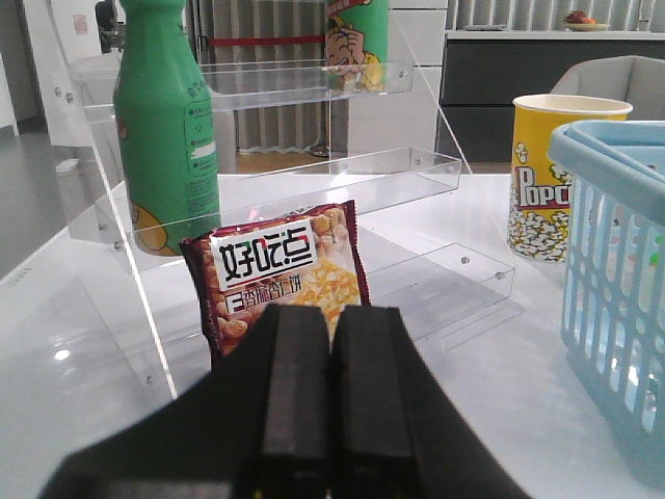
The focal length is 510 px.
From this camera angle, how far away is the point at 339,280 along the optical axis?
402mm

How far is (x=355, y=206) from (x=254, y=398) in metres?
0.39

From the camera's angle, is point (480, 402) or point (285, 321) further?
point (480, 402)

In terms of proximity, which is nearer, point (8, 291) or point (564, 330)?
point (564, 330)

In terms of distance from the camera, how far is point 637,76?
5.438 feet

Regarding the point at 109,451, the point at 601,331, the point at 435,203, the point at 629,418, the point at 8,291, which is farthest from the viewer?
the point at 435,203

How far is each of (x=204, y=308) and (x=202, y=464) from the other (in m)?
0.29

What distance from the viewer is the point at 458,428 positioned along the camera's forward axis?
0.251ft

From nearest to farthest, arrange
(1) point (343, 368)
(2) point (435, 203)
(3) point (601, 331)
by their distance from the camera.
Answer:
(1) point (343, 368), (3) point (601, 331), (2) point (435, 203)

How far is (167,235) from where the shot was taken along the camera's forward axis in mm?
366

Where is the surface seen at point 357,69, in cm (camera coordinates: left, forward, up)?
(-2.5, 51.6, 15.9)

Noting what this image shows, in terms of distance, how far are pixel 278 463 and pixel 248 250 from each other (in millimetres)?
292

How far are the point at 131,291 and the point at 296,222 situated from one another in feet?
0.81

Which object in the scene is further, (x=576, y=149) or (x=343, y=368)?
(x=576, y=149)

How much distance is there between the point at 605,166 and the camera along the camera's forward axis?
30.3 cm

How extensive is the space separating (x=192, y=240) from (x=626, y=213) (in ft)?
0.90

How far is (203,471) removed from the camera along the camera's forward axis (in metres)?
0.06

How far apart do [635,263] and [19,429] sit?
0.42 meters

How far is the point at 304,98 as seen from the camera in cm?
49.3

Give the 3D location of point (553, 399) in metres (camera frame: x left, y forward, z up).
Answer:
(-0.165, 0.384, -0.130)

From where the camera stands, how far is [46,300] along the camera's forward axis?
20.27 inches

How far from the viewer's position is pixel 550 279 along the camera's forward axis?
22.13 inches

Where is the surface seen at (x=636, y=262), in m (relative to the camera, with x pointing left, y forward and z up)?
(-0.181, 0.306, -0.022)
